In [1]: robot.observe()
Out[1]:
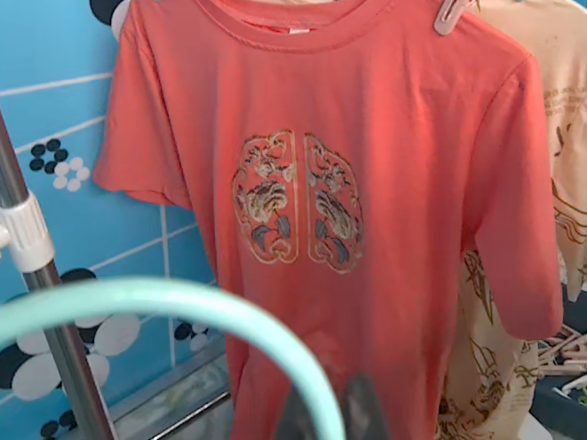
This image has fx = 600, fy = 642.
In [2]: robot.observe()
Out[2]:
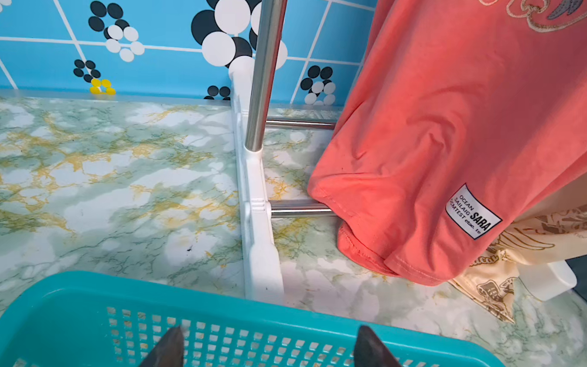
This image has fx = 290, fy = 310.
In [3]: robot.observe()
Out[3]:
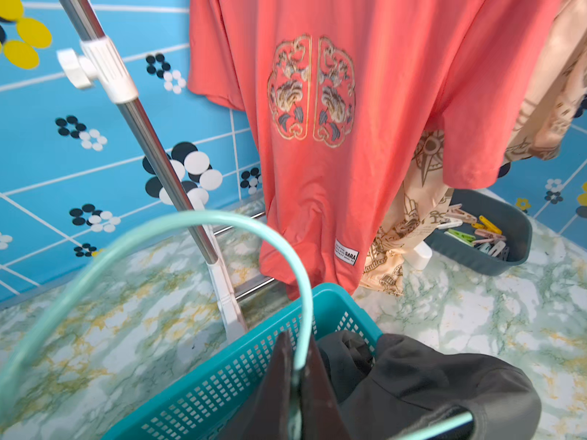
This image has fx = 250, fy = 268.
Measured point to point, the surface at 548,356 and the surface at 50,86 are 89.0 cm apart.
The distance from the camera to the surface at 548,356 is 42.3 cm.
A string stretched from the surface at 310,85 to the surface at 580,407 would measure 59.1 cm.
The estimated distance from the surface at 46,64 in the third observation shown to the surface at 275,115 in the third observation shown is 34.2 cm.
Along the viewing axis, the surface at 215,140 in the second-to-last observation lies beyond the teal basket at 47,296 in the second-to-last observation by 26.9 cm.
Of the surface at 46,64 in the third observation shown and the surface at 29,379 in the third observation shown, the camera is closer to the surface at 46,64 in the third observation shown.
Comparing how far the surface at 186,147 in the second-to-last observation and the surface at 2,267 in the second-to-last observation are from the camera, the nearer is the surface at 2,267 in the second-to-last observation.
